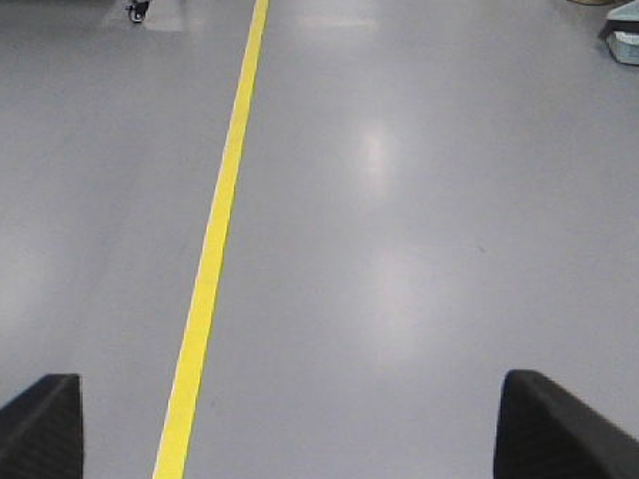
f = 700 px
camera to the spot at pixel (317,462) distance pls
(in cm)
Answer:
130.4 cm
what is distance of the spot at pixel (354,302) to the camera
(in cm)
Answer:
164.8 cm
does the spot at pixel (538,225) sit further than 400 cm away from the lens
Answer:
nope
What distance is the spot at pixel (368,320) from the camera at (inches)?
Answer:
63.3 in
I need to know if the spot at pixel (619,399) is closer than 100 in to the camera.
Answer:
yep
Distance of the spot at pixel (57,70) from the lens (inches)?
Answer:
99.9 in
